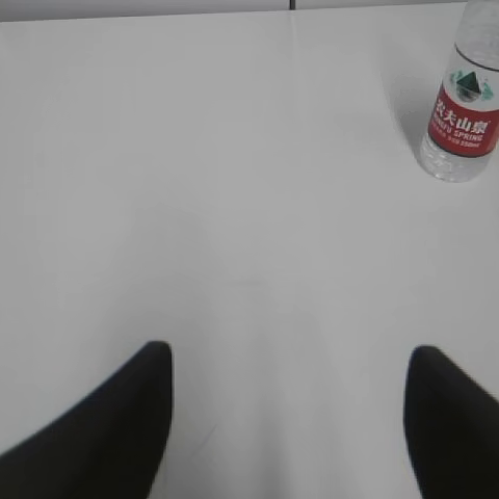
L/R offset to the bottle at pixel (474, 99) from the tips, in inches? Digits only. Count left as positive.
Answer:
-5.6
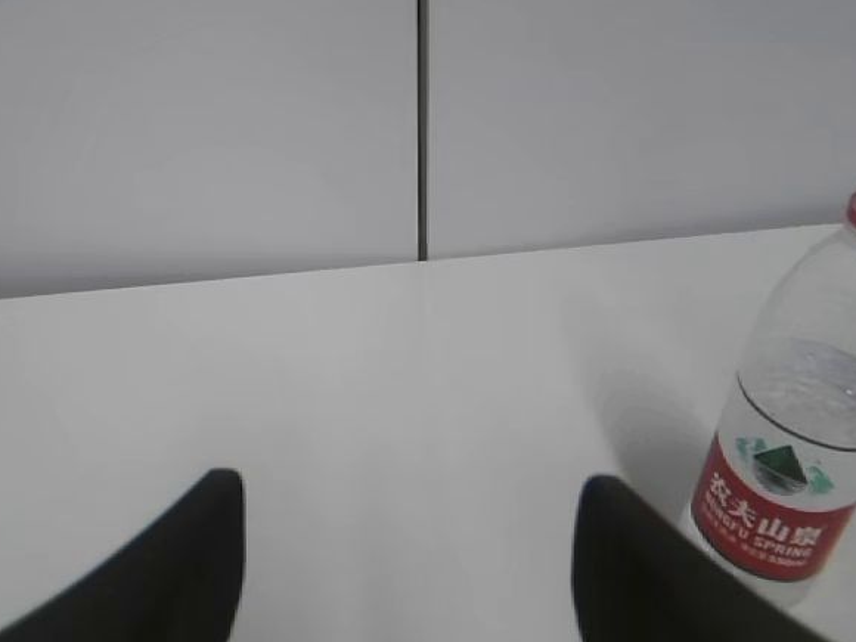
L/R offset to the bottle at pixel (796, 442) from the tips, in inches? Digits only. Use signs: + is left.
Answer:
-5.8
